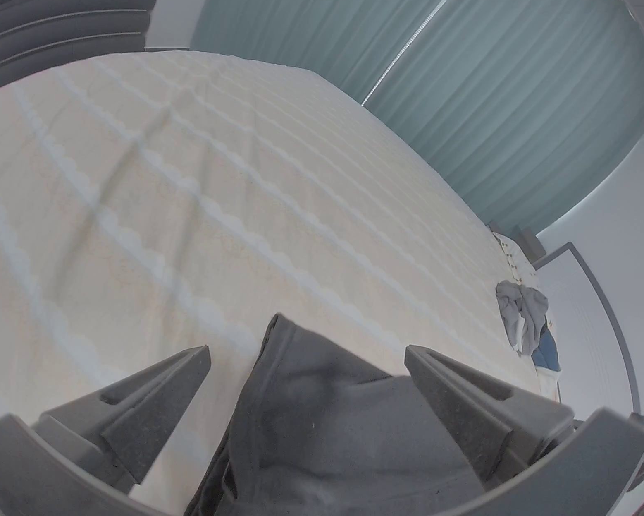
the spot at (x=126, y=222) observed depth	125 millimetres
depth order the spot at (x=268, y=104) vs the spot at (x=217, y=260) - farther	the spot at (x=268, y=104)
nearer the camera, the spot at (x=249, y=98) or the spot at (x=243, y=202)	the spot at (x=243, y=202)
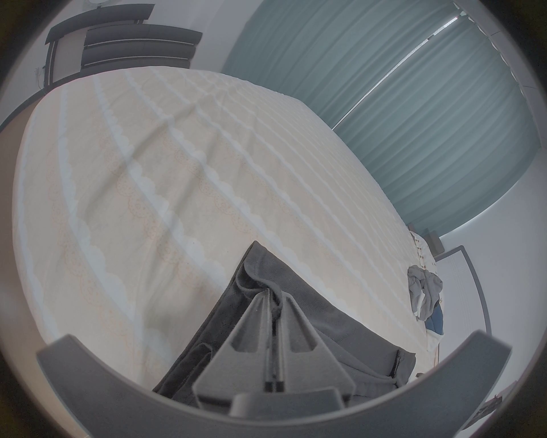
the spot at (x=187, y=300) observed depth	101 millimetres
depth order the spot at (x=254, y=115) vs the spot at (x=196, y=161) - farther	the spot at (x=254, y=115)
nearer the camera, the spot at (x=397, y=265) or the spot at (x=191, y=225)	the spot at (x=191, y=225)
